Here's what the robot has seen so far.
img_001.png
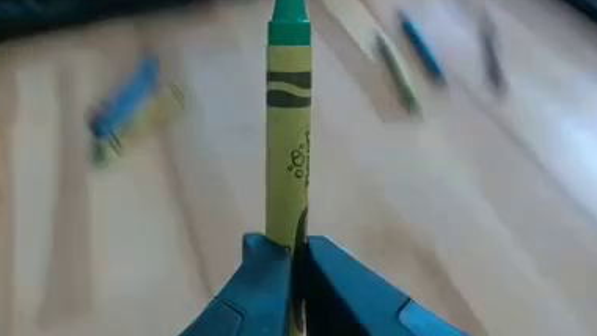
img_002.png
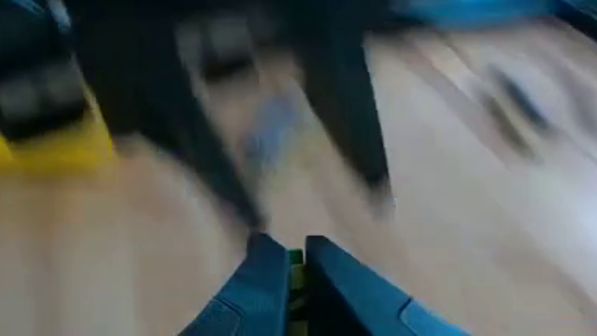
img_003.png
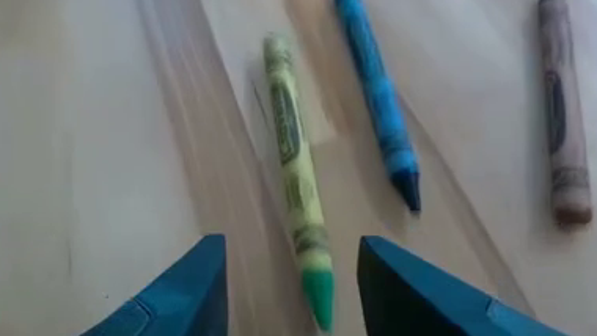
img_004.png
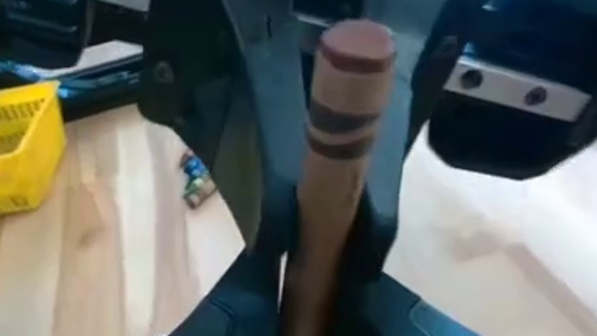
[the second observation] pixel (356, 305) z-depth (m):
0.074
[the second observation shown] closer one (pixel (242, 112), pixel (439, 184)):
pixel (439, 184)
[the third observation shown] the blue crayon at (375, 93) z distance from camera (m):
0.136
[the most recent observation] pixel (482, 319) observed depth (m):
0.253
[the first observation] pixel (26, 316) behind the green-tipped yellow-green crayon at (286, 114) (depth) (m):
0.152
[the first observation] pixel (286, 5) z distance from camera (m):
0.094
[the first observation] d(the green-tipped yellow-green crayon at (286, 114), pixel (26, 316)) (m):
0.220
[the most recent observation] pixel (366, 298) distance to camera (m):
0.077
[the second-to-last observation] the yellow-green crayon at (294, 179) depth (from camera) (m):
0.122
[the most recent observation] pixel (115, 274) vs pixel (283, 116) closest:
pixel (283, 116)
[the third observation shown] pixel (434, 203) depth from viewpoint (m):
0.124
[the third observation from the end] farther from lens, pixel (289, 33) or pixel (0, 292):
pixel (0, 292)
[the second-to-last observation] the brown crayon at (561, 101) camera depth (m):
0.133
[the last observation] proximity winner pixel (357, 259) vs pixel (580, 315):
pixel (357, 259)
